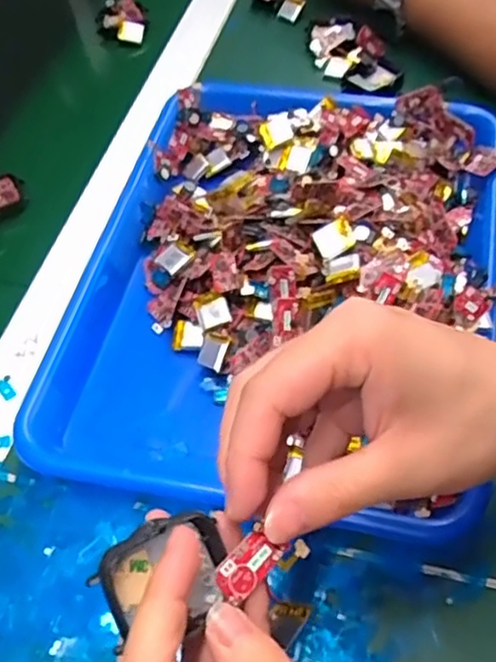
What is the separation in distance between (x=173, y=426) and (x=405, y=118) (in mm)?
279

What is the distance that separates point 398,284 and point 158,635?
233 millimetres

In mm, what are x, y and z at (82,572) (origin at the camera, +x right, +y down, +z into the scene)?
(-84, 124, 326)

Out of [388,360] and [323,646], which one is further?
[323,646]

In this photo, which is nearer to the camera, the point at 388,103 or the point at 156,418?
the point at 156,418

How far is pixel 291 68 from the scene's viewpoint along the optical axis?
59.4 centimetres

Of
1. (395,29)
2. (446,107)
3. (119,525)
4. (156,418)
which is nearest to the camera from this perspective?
(119,525)

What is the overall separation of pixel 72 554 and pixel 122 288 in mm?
170

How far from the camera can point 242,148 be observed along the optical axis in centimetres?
48.7

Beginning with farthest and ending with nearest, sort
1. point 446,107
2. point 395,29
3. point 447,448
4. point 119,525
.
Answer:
point 395,29 > point 446,107 > point 119,525 > point 447,448

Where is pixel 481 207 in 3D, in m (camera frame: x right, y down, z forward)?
(0.156, -0.080, 0.438)

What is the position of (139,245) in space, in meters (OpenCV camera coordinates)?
(-0.071, -0.055, 0.447)

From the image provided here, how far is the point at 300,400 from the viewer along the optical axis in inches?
8.71

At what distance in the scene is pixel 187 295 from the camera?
0.412 meters

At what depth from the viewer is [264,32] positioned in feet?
2.025

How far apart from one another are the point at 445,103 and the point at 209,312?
9.26 inches

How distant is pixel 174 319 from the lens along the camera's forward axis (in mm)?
404

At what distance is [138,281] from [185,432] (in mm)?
116

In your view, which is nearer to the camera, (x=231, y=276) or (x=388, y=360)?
(x=388, y=360)

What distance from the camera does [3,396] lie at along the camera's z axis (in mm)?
398

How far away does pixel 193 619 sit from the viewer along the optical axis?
0.691 feet

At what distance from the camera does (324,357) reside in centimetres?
22.0

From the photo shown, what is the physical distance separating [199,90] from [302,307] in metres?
0.236
